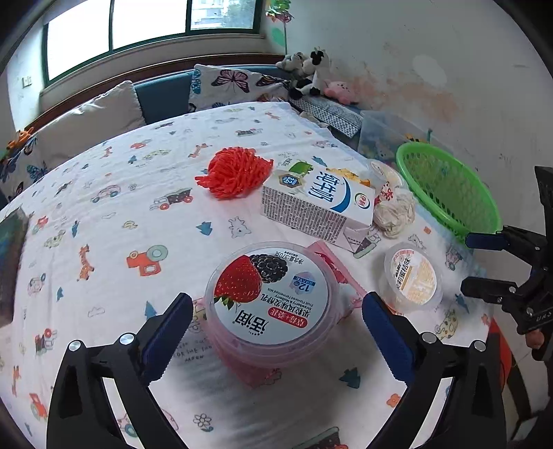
Input: From this vantage point, how far off is the spot at (186,272)?
Output: approximately 6.8 inches
Input: How far does the camera sit from the spot at (241,284)?
Output: approximately 5.4 inches
Input: Can you tell me which is farther away, the spot at (282,178) or the spot at (151,387)?
Output: the spot at (282,178)
Input: Distance of the spot at (101,232) from camera < 20 inches? Yes or no?
Output: yes
